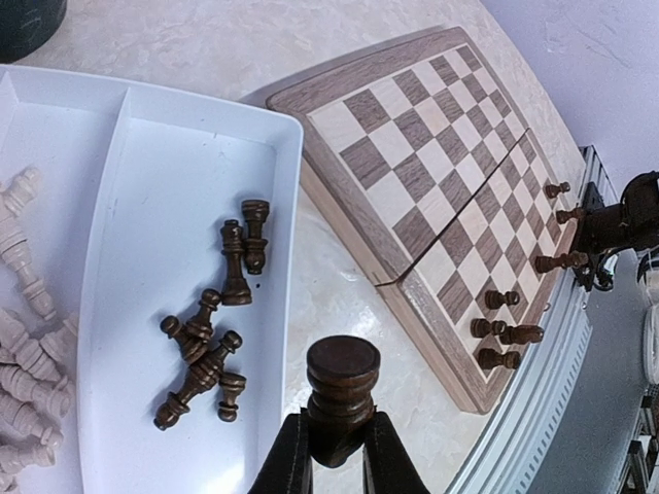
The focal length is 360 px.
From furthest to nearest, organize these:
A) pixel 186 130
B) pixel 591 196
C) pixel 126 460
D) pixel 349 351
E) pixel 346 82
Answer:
1. pixel 591 196
2. pixel 346 82
3. pixel 186 130
4. pixel 126 460
5. pixel 349 351

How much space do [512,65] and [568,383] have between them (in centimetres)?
44.6

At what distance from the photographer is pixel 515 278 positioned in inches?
11.79

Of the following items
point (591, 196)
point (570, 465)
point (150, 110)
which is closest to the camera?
point (150, 110)

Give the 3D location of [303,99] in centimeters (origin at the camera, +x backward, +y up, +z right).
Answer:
(-22.5, 9.7, -1.8)

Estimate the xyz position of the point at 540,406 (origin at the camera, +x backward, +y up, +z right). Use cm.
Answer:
(-33.1, -17.5, 23.2)

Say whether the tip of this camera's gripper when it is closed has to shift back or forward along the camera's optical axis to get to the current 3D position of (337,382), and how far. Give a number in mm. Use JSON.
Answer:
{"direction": "back", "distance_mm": 21}

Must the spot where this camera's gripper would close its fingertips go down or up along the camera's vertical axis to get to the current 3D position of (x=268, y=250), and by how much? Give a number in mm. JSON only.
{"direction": "up", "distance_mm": 49}

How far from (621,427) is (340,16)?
78.0 centimetres

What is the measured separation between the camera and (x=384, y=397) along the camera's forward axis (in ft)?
0.797

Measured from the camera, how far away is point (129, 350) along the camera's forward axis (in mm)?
171

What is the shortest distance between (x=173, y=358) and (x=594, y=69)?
0.714m

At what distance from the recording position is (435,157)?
273mm

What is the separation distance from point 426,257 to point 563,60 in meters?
0.539

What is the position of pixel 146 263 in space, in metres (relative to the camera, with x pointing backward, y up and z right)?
(-0.184, -0.009, -0.102)

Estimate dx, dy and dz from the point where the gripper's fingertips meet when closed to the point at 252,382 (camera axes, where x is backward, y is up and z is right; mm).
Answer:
(-106, -28, -47)

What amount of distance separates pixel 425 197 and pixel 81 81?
23.7 centimetres

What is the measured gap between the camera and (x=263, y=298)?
0.689 ft

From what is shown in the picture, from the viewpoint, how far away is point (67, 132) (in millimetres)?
170

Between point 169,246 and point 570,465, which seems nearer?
point 169,246

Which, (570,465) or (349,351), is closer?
(349,351)

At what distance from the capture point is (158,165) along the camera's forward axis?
195 millimetres

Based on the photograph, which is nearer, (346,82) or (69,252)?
(69,252)

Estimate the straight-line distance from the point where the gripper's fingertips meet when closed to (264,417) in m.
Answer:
0.116

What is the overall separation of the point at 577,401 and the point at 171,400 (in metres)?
0.475

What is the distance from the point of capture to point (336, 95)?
23.9 centimetres

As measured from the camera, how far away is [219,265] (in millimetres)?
204
